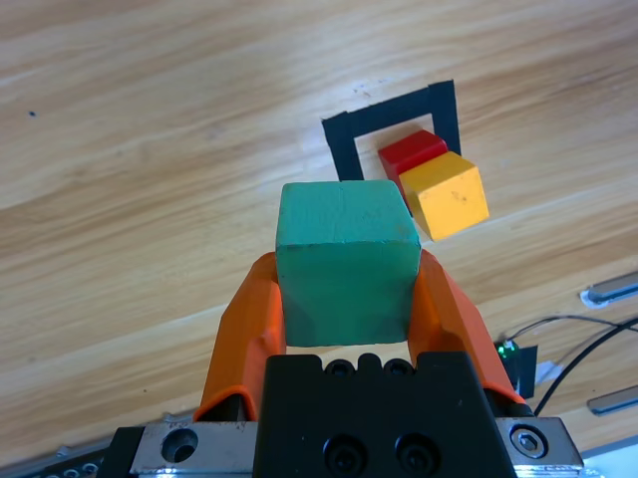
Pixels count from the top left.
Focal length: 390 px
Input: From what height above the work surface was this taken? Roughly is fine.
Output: roughly 30 centimetres
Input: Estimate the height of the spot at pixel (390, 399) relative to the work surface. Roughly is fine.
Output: roughly 25 centimetres
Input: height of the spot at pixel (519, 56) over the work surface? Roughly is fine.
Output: roughly 0 centimetres
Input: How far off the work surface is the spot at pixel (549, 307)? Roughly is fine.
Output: roughly 0 centimetres
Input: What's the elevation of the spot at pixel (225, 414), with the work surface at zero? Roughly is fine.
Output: roughly 24 centimetres
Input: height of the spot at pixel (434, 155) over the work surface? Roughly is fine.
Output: roughly 4 centimetres
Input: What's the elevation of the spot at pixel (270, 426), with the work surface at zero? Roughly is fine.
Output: roughly 25 centimetres
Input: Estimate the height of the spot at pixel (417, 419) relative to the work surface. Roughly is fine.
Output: roughly 26 centimetres
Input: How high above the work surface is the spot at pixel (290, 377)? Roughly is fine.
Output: roughly 24 centimetres
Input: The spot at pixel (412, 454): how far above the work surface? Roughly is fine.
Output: roughly 26 centimetres
